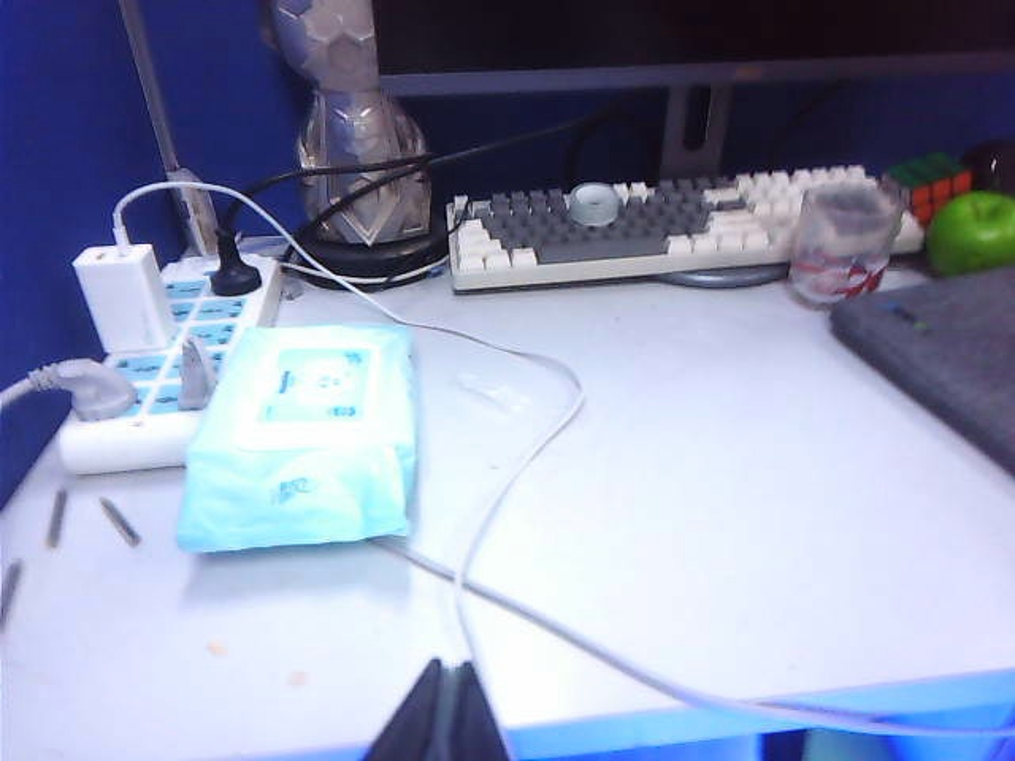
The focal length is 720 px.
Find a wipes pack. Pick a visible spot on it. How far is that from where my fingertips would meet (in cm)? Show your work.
Where the fingertips would meet: pixel (450, 671), depth ≈ 9.5 cm
Wipes pack: pixel (303, 430), depth ≈ 40.2 cm
Ahead = object depth - fingertip depth = 40.2 - 9.5 = 30.7 cm
Right of the fingertips ≈ -11.2 cm
Down from the fingertips ≈ -1.1 cm
Total distance = √(ahead² + right² + down²) = √(30.7² + (-11.2)² + (-1.1)²) = 32.7 cm
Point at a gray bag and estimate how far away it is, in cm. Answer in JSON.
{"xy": [944, 340], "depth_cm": 53.0}
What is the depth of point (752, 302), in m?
0.641
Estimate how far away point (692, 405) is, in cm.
50.7
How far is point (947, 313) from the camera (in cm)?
56.1
